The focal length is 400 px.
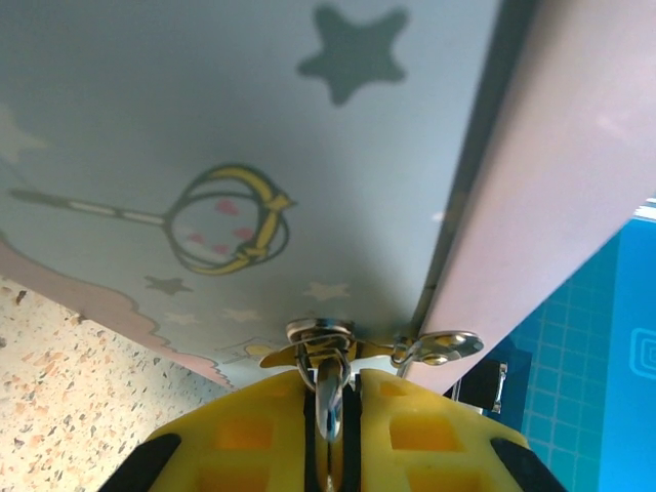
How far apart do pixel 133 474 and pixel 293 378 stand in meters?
0.035

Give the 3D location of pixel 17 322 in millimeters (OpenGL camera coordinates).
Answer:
(-79, -20, -100)

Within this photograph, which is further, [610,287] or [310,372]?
[610,287]

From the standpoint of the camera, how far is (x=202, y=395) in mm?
209

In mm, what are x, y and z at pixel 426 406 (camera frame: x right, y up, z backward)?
(18, -30, -73)

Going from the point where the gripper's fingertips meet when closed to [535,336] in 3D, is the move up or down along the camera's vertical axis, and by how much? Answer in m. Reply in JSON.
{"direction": "down", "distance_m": 0.119}

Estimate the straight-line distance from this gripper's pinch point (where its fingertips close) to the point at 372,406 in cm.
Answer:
2.2

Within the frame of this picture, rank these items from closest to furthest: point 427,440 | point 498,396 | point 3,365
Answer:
1. point 427,440
2. point 3,365
3. point 498,396

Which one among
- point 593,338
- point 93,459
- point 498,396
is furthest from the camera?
point 593,338

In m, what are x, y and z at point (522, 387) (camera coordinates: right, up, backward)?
(0.313, -0.230, -0.638)

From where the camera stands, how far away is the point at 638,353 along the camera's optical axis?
2.072 feet

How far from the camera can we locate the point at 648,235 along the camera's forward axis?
2.298 ft

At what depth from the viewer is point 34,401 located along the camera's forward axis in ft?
0.364

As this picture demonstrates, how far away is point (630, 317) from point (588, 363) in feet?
0.358

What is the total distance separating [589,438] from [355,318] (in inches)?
28.03

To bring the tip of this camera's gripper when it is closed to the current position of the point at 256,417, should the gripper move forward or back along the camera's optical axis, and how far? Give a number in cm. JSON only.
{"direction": "back", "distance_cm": 2.3}

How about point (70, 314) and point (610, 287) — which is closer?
point (70, 314)

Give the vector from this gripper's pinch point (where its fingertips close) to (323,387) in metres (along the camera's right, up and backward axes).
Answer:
(-0.002, 0.011, 0.029)

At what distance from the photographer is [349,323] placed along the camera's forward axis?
74mm

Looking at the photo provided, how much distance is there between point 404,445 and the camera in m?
0.063

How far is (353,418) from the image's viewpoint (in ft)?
0.229

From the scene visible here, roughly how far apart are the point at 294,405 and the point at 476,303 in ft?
0.122

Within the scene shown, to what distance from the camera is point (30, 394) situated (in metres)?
0.109

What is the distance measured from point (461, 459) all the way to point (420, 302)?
0.024m

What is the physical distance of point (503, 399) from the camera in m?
0.635

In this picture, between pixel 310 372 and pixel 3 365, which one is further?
pixel 3 365

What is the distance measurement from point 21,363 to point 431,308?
107mm
